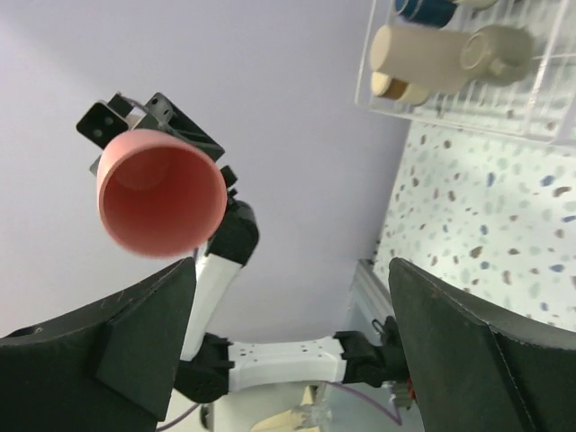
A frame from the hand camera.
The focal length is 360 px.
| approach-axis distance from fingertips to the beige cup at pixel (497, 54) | 31.2cm. |
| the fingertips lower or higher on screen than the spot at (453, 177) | Lower. |
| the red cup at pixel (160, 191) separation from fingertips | 18.5cm. |
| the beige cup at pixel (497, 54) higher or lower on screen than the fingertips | Higher. |
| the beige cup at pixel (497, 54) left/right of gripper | Right. |
